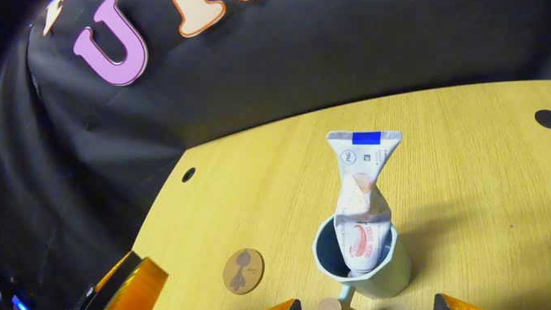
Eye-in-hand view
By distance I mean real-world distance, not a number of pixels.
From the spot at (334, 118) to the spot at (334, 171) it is 18 centimetres.
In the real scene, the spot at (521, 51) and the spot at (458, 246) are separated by 46 centimetres, point to point.
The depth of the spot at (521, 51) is 31 centimetres.
